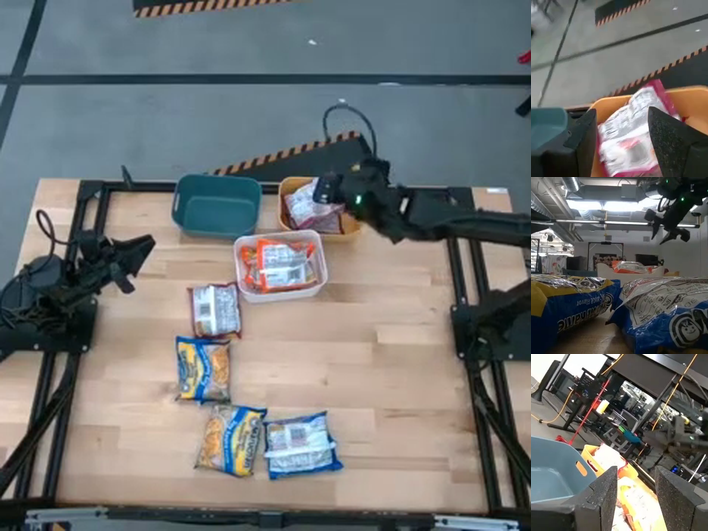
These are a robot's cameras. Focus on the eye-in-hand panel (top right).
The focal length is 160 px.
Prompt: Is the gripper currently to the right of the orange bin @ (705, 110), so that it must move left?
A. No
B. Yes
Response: A

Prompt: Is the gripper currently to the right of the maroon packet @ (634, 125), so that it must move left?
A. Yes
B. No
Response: B

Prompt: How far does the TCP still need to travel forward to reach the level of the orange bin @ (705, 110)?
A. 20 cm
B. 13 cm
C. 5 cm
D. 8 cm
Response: B

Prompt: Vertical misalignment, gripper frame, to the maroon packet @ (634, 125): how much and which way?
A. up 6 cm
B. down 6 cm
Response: B

